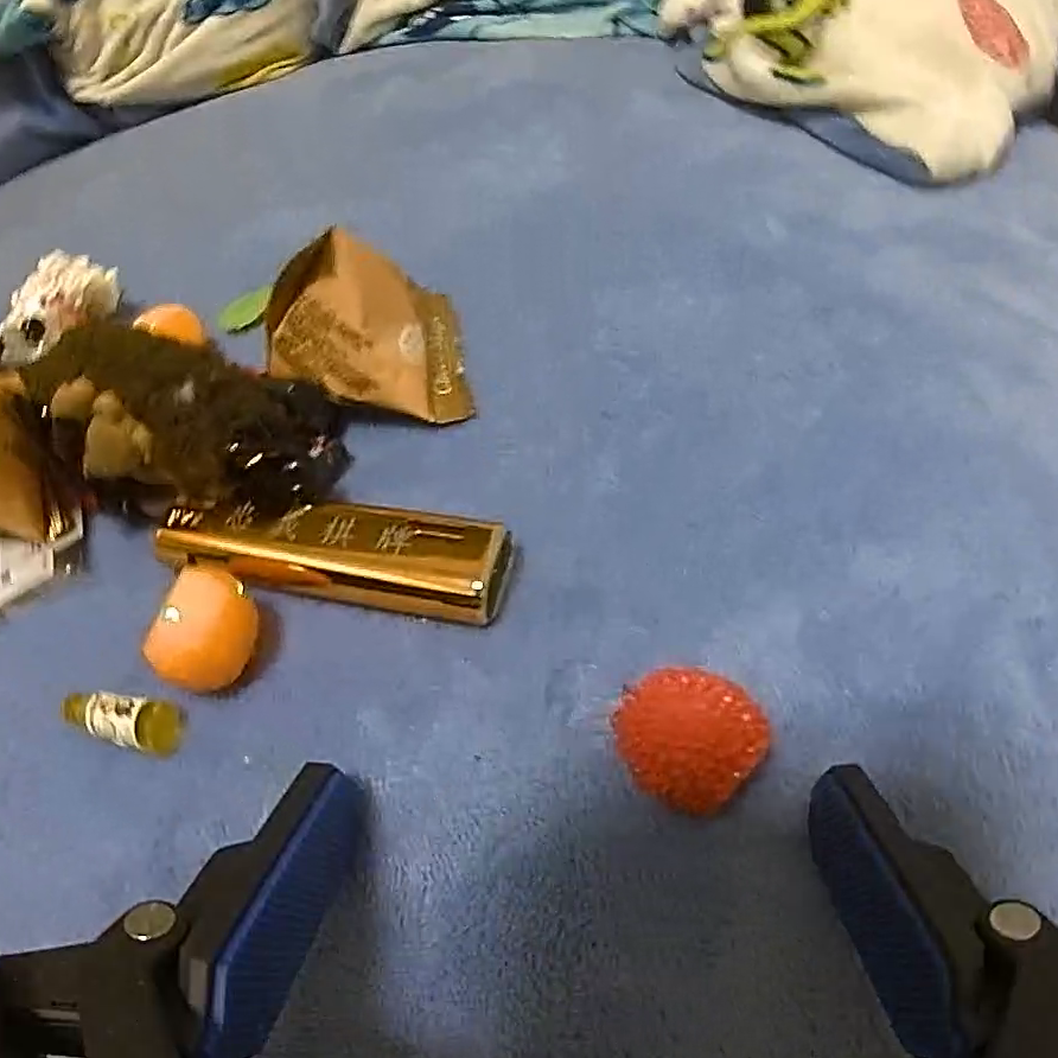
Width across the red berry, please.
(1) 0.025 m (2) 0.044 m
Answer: 1
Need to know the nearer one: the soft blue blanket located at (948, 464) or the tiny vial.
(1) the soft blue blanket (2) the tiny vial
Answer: 2
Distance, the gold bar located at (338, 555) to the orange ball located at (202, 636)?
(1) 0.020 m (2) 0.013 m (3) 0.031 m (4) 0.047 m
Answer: 3
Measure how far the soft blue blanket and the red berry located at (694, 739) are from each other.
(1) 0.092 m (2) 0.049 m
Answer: 1
